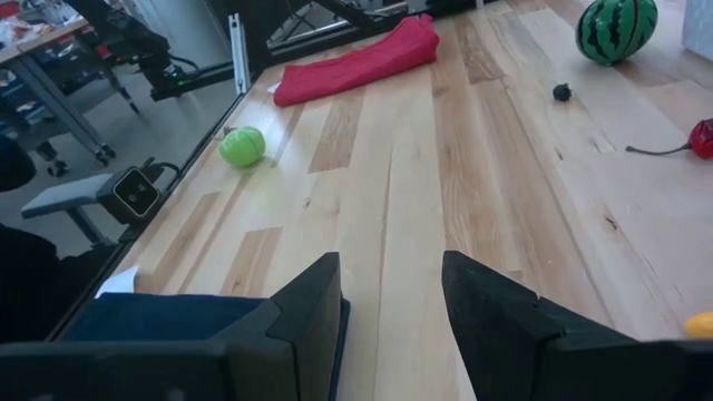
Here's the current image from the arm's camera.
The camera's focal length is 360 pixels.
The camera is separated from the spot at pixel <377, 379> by 7.7 in.
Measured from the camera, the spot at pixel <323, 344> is 3.0 in away.
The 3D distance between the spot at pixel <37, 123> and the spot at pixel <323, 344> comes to 146.8 in.
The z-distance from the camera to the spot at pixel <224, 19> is 28.0 in.
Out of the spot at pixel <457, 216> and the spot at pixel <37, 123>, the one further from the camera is the spot at pixel <37, 123>.
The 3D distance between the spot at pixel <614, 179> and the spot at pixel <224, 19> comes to 28.7 in.
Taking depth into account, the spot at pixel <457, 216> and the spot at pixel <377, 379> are 5.0 in apart.
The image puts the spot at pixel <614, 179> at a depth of 9.7 in.
